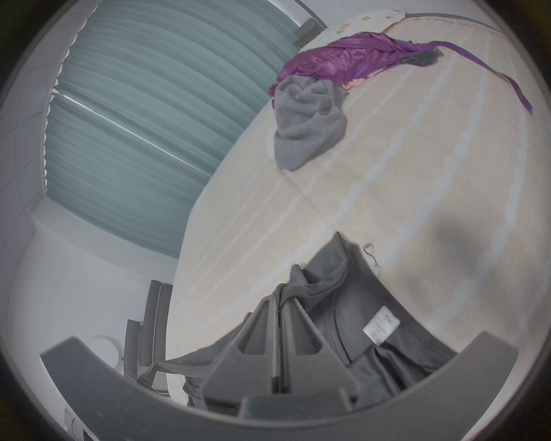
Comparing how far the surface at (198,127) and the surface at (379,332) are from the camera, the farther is the surface at (198,127).
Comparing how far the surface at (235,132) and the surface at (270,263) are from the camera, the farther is the surface at (235,132).
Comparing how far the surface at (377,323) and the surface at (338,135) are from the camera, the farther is the surface at (338,135).
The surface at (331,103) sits 22.2 centimeters from the camera.
